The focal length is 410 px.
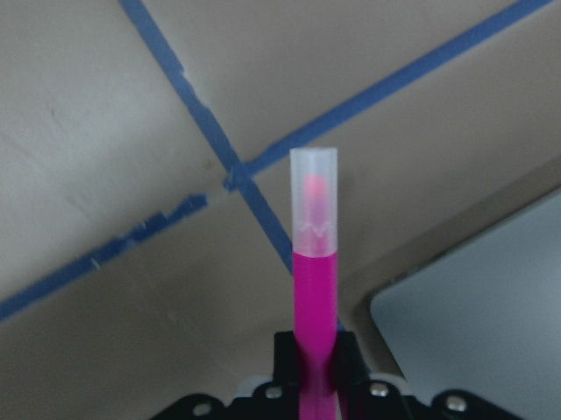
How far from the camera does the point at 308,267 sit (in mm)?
143

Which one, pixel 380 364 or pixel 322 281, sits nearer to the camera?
pixel 322 281

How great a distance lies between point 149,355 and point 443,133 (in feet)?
0.69

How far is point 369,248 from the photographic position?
0.23 m

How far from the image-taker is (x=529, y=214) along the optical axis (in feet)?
0.77

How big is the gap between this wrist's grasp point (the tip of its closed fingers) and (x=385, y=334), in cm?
9.1

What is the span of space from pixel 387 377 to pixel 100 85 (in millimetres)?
197

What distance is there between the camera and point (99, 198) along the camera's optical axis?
0.22 m

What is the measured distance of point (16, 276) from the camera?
22.3 cm

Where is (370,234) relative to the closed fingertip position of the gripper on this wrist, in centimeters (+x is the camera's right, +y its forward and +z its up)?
(3.8, 7.4, 4.4)

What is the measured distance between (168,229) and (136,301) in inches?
1.78

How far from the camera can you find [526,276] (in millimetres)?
235

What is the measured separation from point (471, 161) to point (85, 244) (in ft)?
0.73

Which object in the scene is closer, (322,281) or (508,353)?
(322,281)

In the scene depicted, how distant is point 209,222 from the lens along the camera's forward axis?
22.7 centimetres

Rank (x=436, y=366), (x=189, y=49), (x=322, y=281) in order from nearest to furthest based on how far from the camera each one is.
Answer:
(x=322, y=281)
(x=189, y=49)
(x=436, y=366)

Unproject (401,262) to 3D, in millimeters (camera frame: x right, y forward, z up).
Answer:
(69, 238, -30)

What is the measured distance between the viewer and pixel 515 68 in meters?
0.23

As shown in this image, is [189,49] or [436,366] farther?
[436,366]

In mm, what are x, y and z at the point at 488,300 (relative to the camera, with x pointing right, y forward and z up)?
(119, 235, -52)

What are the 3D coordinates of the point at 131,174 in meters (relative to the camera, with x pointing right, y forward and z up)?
(-0.082, 0.222, 0.020)

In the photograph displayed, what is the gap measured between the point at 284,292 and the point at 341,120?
103 millimetres

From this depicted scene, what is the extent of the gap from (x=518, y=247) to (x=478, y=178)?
0.05 m

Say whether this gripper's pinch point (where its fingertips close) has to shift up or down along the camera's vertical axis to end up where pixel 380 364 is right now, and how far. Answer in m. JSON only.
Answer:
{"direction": "down", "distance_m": 0.034}

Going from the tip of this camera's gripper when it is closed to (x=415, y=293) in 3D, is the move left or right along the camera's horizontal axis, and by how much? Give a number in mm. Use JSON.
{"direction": "right", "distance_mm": 64}

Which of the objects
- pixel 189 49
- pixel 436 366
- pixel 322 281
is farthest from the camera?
pixel 436 366

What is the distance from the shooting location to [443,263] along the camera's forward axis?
23.3cm
